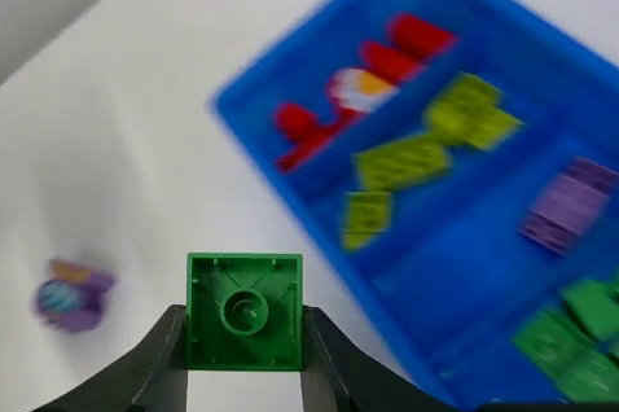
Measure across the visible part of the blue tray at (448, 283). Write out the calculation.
True size ≈ 18.9 cm
Edge pixels: (345, 281), (609, 64)
Apparent size = sqrt((609 - 345)^2 + (281 - 64)^2) = 342 px
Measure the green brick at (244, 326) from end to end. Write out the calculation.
True size ≈ 3.2 cm
Edge pixels: (244, 254), (244, 369)
Apparent size = 369 - 254 = 115 px
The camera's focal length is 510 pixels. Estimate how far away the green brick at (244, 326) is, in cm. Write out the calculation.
Distance = focal length * true size / apparent size = 510 * 3.2 / 115 = 14.2 cm
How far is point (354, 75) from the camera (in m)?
0.404
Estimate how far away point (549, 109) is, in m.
0.312
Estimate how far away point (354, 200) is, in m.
0.382
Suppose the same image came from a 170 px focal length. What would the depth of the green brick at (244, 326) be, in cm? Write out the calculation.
Distance = focal length * true size / apparent size = 170 * 3.2 / 115 = 4.7 cm
